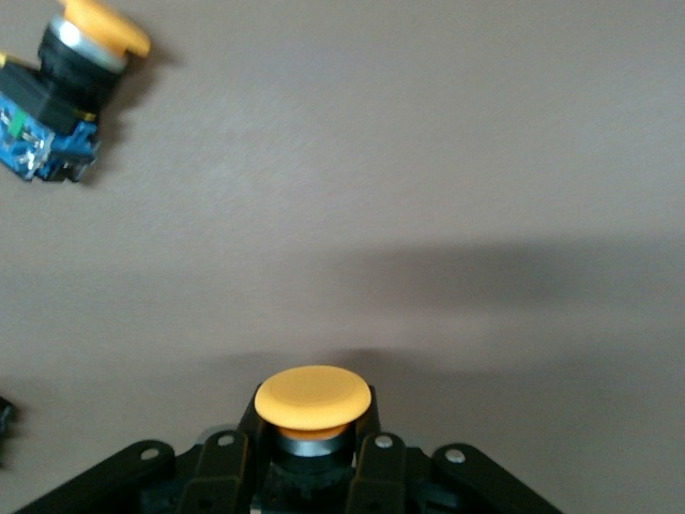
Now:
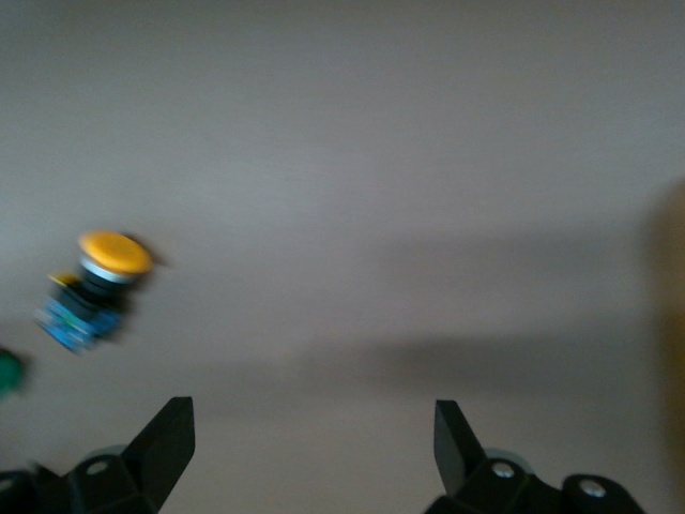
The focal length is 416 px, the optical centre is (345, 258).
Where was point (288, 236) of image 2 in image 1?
[361, 21]
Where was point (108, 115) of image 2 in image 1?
out of view
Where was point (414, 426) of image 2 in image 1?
[523, 312]
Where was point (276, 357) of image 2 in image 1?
[328, 207]
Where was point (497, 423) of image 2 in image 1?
[641, 307]
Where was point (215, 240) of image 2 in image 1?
[248, 26]
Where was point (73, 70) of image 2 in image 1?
out of view
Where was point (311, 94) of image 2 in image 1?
out of view
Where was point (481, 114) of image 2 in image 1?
out of view
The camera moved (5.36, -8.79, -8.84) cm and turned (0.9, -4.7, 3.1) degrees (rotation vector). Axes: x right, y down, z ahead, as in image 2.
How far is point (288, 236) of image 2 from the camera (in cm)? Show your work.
Match in image 1: (361, 21)
Lens distortion: small
Corrected for the turn = (361, 21) rotated by (-0.9, 4.7, -3.1) degrees = (382, 27)
Disparity in y = 27 − 236 = -209 px
Pixels from centre = 27 − 258 = -231 px
Depth = (focal length × move down − pixels from centre × move ahead) / disparity = (416 × (-8.79) − (-231) × (-8.84)) / (-209) = (-3656.64 − 2042.04) / (-209) = -5698.68 / (-209) = 27.3 cm
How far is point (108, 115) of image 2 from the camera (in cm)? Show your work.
Match in image 1: out of view, so can't triangulate
Depth by eye ≈ 28.1 cm
